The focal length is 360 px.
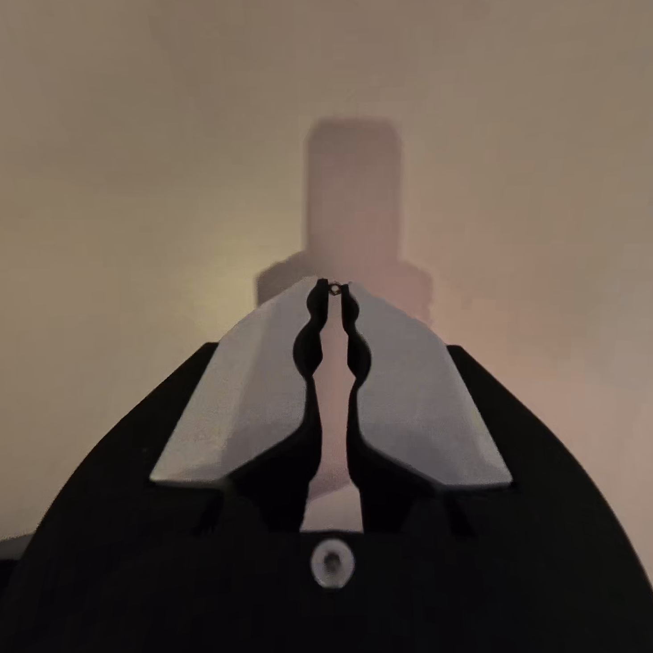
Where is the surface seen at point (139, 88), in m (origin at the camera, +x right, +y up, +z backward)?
(-0.087, 0.112, -0.167)

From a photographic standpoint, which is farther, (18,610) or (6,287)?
(6,287)

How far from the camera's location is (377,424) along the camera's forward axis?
7.3cm

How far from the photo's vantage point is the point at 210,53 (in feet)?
0.54

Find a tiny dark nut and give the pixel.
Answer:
(334, 289)

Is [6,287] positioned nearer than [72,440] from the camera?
Yes

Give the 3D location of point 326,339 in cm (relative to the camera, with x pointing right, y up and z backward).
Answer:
(0.1, -0.7, -20.5)

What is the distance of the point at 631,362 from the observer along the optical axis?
226mm

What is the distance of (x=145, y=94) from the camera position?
167 millimetres

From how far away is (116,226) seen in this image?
0.18 metres

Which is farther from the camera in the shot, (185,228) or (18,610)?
(185,228)

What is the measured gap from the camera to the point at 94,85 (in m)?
0.16

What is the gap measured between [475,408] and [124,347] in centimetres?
18.3

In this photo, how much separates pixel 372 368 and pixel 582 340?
20.0 cm

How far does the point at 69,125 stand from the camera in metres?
0.17

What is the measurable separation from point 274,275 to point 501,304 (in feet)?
0.44

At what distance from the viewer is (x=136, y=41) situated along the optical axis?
0.16 meters

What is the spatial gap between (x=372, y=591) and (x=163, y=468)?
0.04m
